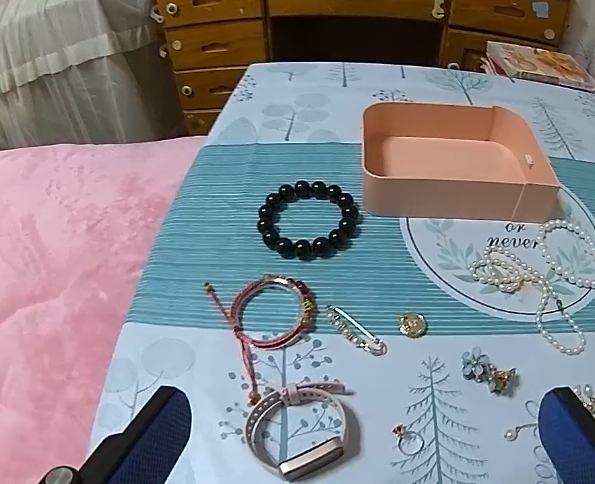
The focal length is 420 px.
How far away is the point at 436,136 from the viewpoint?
1.422ft

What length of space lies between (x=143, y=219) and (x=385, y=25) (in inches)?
38.15

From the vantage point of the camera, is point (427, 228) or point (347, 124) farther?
point (347, 124)

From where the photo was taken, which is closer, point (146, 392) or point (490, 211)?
point (146, 392)

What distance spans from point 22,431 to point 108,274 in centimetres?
24.1

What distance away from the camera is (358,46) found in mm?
1302

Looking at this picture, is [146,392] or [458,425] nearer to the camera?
[458,425]

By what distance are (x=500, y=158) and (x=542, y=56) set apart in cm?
65.9

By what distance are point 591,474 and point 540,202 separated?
316 mm

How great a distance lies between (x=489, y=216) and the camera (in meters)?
0.347

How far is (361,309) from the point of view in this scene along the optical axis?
0.306 meters

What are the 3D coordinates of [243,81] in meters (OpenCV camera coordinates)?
(-0.083, -0.232, 0.566)

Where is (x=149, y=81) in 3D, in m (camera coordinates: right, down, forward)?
(-0.518, -0.547, 1.287)

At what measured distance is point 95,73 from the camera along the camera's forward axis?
114.7 centimetres

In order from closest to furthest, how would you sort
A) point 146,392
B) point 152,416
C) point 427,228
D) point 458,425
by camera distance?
point 152,416
point 458,425
point 146,392
point 427,228

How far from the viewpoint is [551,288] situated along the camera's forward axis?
11.52 inches

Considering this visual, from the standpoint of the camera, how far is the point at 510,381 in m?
0.251

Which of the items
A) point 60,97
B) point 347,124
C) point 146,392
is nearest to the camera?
point 146,392

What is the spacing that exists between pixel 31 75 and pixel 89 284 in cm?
111.7

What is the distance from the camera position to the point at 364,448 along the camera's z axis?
0.238 m

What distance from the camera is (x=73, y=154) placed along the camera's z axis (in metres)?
0.728

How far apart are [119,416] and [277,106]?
39.8cm

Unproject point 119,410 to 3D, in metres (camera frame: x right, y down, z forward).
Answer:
(-0.137, 0.121, 0.272)
